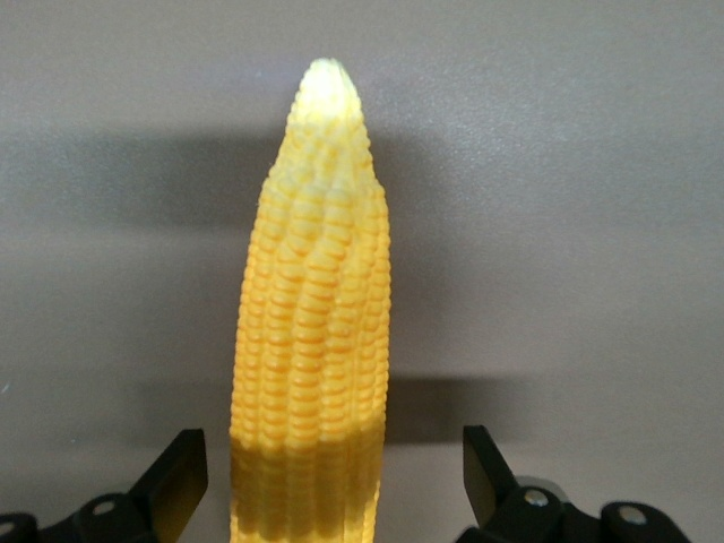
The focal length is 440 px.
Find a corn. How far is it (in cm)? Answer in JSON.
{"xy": [312, 334], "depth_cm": 11.4}
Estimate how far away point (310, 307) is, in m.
0.11
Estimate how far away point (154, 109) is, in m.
0.14
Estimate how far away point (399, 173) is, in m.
0.14
